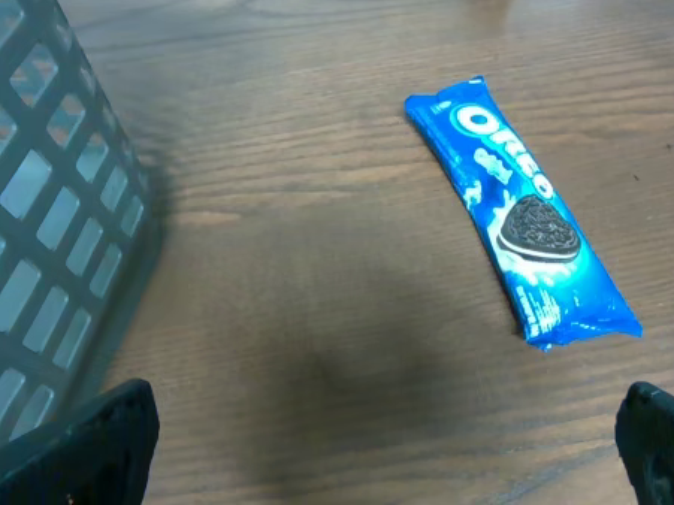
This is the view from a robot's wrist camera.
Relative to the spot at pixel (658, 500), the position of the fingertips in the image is higher.
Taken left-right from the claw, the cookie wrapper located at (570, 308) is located 0.094 meters right.
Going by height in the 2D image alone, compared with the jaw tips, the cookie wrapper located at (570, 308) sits higher.
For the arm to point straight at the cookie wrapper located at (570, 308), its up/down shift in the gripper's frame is 0.066 meters down.
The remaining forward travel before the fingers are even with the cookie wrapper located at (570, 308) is 0.131 meters.
